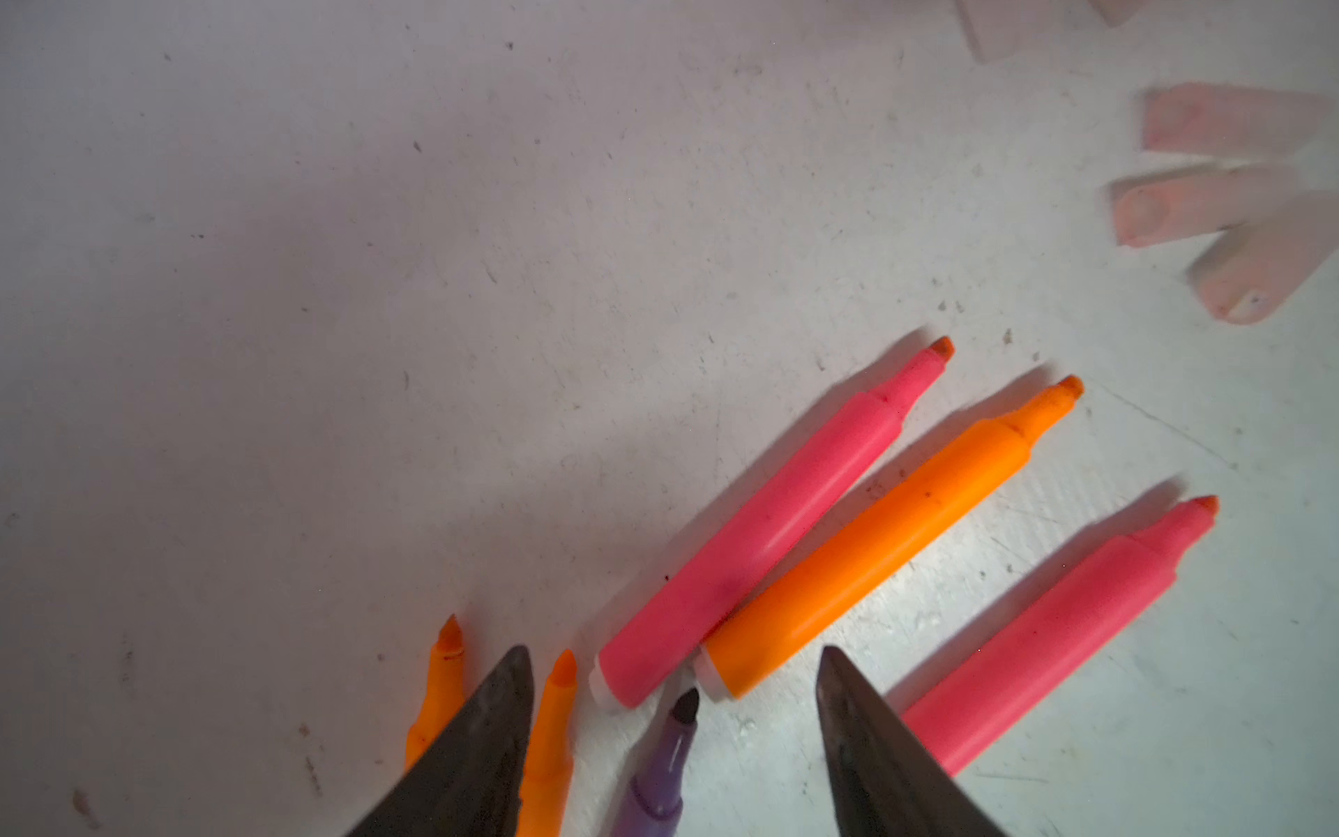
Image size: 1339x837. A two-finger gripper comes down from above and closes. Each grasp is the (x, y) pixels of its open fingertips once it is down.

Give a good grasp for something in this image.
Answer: [[1017, 553], [1101, 665]]

